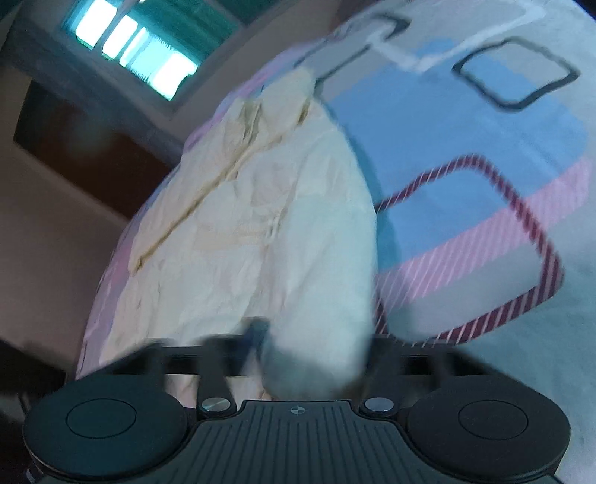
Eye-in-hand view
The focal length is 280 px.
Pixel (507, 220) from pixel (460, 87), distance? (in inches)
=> 6.2 inches
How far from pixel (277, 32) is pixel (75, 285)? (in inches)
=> 94.6 inches
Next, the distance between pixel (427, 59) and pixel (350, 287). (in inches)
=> 12.2 inches
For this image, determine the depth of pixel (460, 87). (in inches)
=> 7.5 inches
